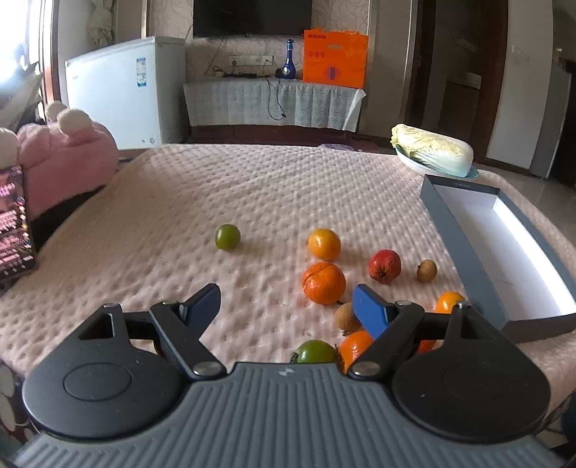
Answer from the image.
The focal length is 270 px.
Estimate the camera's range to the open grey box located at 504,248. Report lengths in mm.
Approximately 311mm.
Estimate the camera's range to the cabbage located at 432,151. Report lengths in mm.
Approximately 500mm.
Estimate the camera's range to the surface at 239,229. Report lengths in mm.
Approximately 300mm.
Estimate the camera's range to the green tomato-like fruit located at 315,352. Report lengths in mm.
Approximately 174mm.
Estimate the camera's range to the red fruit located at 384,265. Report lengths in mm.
Approximately 249mm.
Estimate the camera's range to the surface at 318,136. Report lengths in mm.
Approximately 1802mm.
